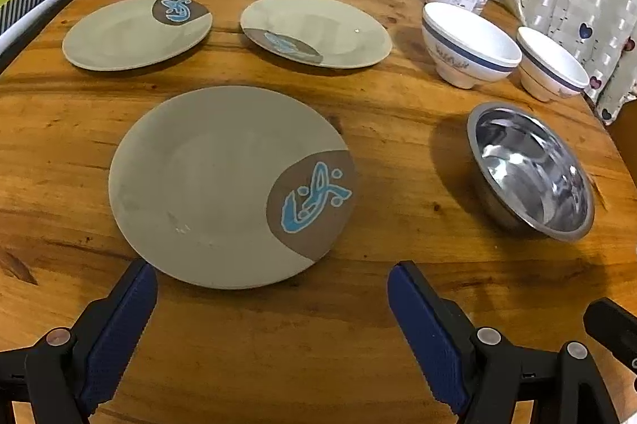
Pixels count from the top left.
the cream plate at (232, 185) physical width ... 146 millimeters
Euclidean distance the steel bowl at (532, 183) to the cream plate at (232, 185) ... 238 millimeters
the cream plate at (232, 185) range from camera ... 207 millimeters
